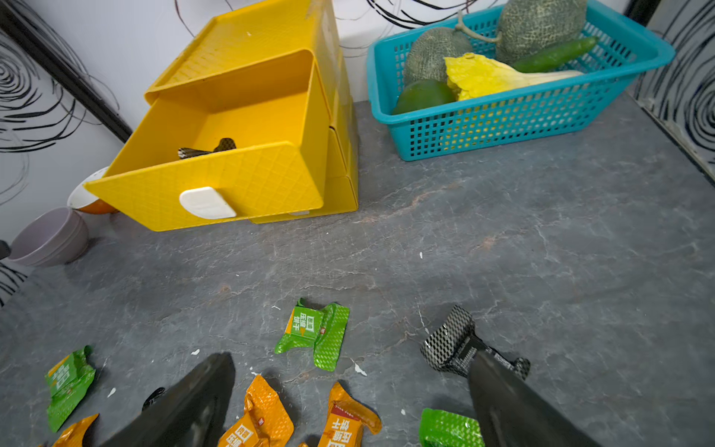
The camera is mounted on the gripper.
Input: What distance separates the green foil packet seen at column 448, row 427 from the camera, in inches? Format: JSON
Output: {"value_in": 8}
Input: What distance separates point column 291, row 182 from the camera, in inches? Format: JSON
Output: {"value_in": 8}
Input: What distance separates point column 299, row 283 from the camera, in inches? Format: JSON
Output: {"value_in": 14}
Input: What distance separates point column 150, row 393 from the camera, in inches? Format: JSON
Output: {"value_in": 12}
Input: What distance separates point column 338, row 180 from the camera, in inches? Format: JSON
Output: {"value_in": 14}
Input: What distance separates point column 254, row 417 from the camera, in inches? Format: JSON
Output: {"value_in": 10}
